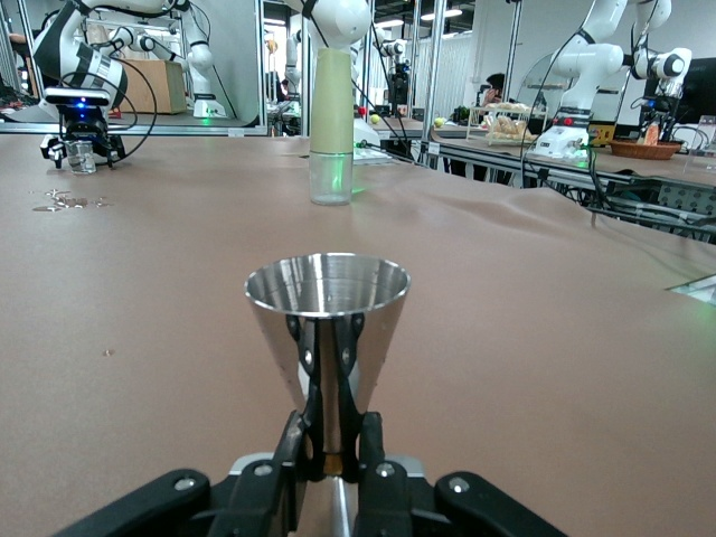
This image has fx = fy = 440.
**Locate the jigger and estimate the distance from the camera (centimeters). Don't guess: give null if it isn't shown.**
(327, 319), 10.6 cm

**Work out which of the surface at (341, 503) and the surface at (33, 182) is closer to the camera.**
Should be the surface at (341, 503).

